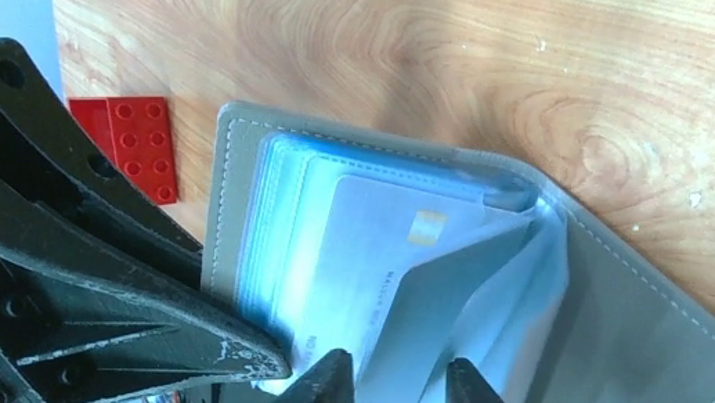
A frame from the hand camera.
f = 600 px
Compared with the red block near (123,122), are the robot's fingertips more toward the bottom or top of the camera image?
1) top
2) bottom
2) bottom
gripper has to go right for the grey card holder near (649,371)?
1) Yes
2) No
1) Yes
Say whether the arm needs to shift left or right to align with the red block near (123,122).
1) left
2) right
1) left
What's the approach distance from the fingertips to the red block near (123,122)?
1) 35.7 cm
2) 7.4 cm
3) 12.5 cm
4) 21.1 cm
4) 21.1 cm
